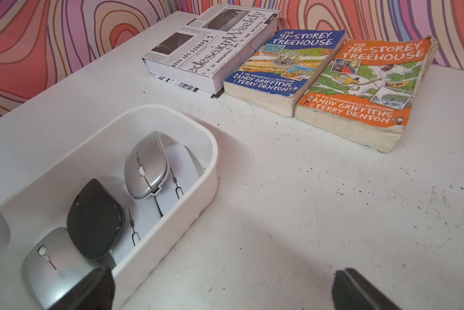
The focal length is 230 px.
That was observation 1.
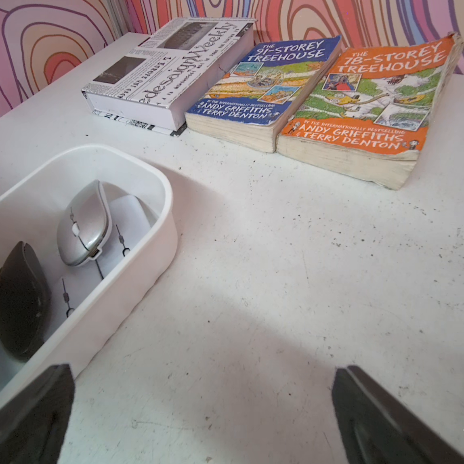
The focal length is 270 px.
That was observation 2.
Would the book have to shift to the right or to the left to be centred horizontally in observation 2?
left
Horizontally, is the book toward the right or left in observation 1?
right
